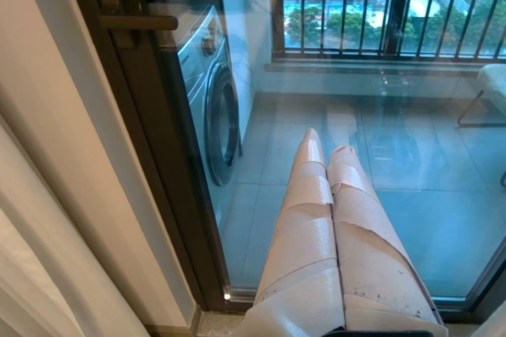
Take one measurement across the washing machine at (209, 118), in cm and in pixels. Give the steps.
Real size ≈ 10.2 cm
Edges: (193, 122), (238, 113)
Size in pixels = √((238 − 193)² + (122 − 113)²) = 46 px
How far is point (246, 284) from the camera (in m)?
1.186
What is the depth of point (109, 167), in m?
0.661
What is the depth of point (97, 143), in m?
0.623
